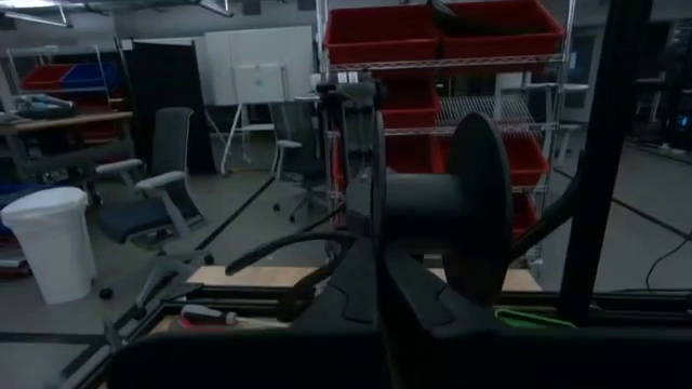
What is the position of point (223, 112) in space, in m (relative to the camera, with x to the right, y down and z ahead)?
(-1.857, -1.260, 5.182)

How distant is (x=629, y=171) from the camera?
13.993ft

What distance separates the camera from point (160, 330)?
1.981 feet

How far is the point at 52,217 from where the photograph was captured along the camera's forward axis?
1962 mm

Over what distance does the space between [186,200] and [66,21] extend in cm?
484.6

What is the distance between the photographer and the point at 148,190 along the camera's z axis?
70.54 inches

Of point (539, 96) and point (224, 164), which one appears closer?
point (539, 96)

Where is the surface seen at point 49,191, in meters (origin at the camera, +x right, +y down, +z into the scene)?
(-1.881, -0.037, 2.176)

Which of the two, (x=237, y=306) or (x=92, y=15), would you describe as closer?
(x=237, y=306)

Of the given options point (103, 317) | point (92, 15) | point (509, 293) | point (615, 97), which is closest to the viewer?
point (615, 97)

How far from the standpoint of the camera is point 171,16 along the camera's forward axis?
500.1 cm

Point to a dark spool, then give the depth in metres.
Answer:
(449,211), 0.116 metres

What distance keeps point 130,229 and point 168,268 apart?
0.40m

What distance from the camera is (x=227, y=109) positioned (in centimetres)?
517.2

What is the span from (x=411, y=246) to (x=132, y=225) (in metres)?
2.12

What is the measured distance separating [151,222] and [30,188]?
1452mm

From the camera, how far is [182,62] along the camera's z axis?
4.48 m

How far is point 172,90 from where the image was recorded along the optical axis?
14.567 ft
